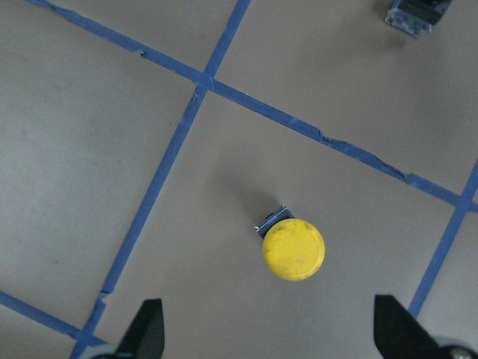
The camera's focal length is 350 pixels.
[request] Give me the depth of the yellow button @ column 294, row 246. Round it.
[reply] 21 centimeters
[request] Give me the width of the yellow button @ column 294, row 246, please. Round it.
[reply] 4 centimeters
